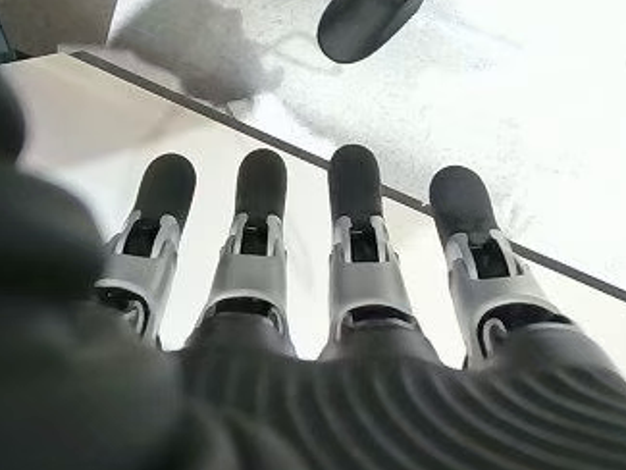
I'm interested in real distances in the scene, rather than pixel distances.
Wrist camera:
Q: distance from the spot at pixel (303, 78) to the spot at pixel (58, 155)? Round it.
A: around 30 centimetres
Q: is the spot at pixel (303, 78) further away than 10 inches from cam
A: yes
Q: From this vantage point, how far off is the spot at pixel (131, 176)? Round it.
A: around 39 centimetres
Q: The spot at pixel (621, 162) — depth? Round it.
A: around 59 centimetres
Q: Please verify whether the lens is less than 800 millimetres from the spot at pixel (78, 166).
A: yes
